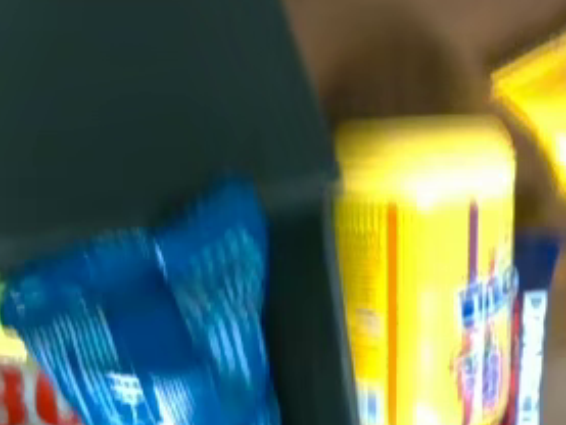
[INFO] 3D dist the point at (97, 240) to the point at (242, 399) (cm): 5
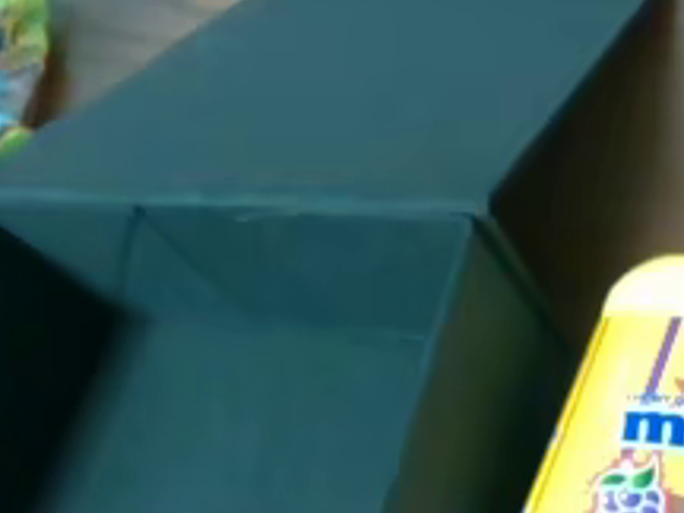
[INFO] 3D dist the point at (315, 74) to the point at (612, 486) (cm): 20
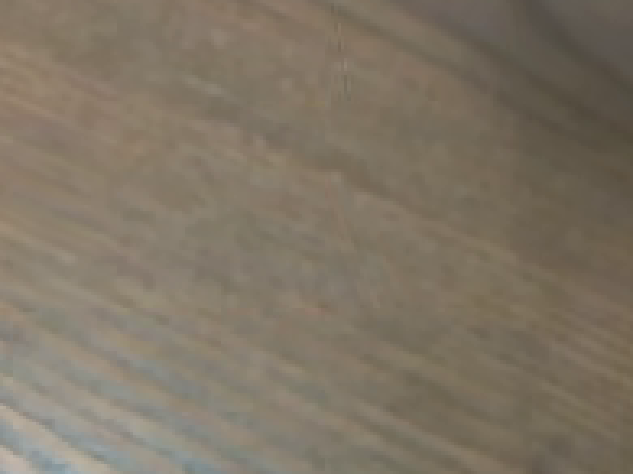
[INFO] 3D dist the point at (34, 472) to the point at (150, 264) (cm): 8
